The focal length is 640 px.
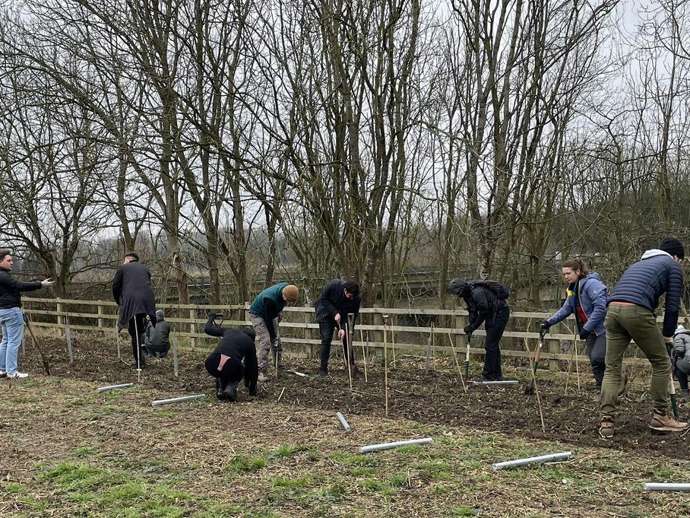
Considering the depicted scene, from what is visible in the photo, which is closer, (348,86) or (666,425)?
(666,425)

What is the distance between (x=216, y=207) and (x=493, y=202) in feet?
18.8

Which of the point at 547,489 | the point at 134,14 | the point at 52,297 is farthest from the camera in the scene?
the point at 52,297

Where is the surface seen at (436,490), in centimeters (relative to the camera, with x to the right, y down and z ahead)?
(54, 137, 380)

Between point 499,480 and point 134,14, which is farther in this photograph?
point 134,14

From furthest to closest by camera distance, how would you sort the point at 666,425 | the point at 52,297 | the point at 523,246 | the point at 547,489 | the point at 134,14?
the point at 52,297, the point at 523,246, the point at 134,14, the point at 666,425, the point at 547,489

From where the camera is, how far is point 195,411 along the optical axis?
6026 millimetres

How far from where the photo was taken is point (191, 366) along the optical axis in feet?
29.3

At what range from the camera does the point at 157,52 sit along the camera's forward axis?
1006 centimetres

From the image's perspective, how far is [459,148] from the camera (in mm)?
9915

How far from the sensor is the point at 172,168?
455 inches

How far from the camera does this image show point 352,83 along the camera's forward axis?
10.4 meters

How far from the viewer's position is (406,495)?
3.76 meters

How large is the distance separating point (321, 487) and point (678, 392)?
472 centimetres

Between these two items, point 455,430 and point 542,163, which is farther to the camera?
point 542,163

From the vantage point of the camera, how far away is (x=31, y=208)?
490 inches

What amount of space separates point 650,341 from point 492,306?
2.78 meters

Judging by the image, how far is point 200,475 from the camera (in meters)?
4.14

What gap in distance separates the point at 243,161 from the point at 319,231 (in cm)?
266

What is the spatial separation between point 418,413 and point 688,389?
2.98 m

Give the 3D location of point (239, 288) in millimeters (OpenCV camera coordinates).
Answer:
(-2235, 628, 13499)

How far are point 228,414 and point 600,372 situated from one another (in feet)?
12.5

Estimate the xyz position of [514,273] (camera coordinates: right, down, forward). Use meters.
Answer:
(3.21, 0.27, 12.33)
